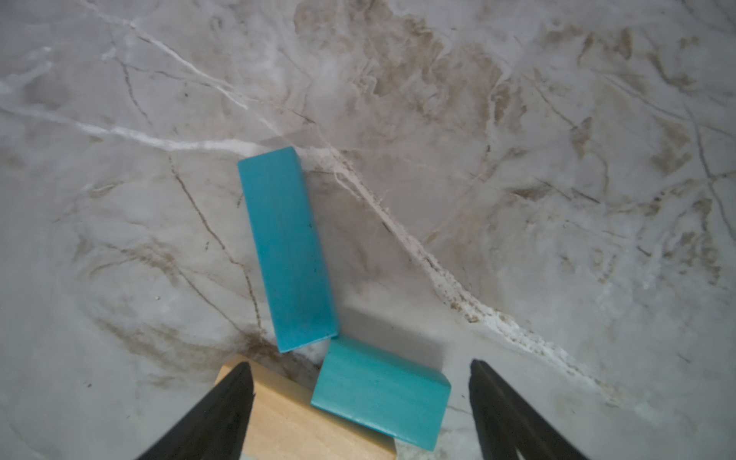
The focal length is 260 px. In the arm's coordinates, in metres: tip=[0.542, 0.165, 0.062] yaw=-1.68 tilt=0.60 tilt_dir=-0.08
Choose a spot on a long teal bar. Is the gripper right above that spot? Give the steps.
Long teal bar: at (286, 251)
Where the gripper would land: (365, 352)
Gap right in the image ≈ -0.038 m
Gap up in the image ≈ 0.043 m
Image right, in the arm's axes = (cos(yaw), sin(yaw)) = (cos(-1.68), sin(-1.68)) = (-0.109, -0.994)
Image up, in the arm's axes = (-sin(yaw), cos(yaw)) = (0.994, -0.109)
Move = gap right × image right + gap up × image up = -0.038 × (-0.109, -0.994) + 0.043 × (0.994, -0.109) = (0.047, 0.033) m
Target = tip + move = (0.542, 0.165) + (0.047, 0.033) = (0.589, 0.198) m
Distance to move = √(0.047² + 0.033²) = 0.057 m
Lined up (within 0.02 m)? 0.057 ≥ 0.02, so no
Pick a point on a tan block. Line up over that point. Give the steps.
Tan block: at (286, 419)
Where the gripper would land: (365, 352)
Gap right in the image ≈ -0.036 m
Gap up in the image ≈ -0.028 m
Image right, in the arm's axes = (cos(yaw), sin(yaw)) = (cos(-1.68), sin(-1.68)) = (-0.109, -0.994)
Image up, in the arm's axes = (-sin(yaw), cos(yaw)) = (0.994, -0.109)
Move = gap right × image right + gap up × image up = -0.036 × (-0.109, -0.994) + (-0.028) × (0.994, -0.109) = (-0.024, 0.039) m
Target = tip + move = (0.542, 0.165) + (-0.024, 0.039) = (0.518, 0.204) m
Distance to move = √((-0.024)² + 0.039²) = 0.046 m
Lined up before the move (within 0.02 m)? 0.046 ≥ 0.02, so no
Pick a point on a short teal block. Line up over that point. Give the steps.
Short teal block: at (381, 398)
Where the gripper would land: (365, 352)
Gap right in the image ≈ 0.007 m
Gap up in the image ≈ -0.019 m
Image right, in the arm's axes = (cos(yaw), sin(yaw)) = (cos(-1.68), sin(-1.68)) = (-0.109, -0.994)
Image up, in the arm's axes = (-sin(yaw), cos(yaw)) = (0.994, -0.109)
Move = gap right × image right + gap up × image up = 0.007 × (-0.109, -0.994) + (-0.019) × (0.994, -0.109) = (-0.020, -0.005) m
Target = tip + move = (0.542, 0.165) + (-0.020, -0.005) = (0.522, 0.160) m
Distance to move = √((-0.020)² + (-0.005)²) = 0.021 m
Lined up before the move (within 0.02 m)? 0.021 ≥ 0.02, so no
